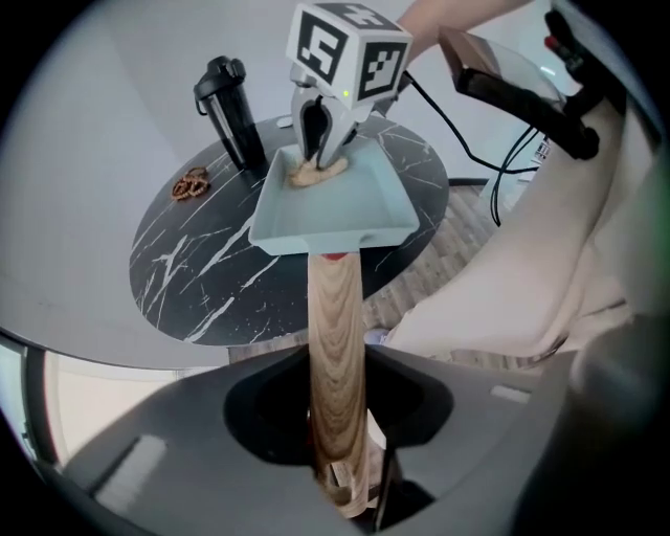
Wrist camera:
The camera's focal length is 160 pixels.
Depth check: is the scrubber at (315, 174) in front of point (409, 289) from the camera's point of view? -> Yes
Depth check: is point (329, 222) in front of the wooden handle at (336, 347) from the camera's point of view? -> No
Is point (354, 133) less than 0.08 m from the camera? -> No
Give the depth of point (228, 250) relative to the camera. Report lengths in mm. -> Estimated at 180 mm.
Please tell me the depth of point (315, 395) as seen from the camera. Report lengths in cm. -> 7.7 cm, roughly.
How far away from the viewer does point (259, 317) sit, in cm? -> The depth is 14.1 cm.
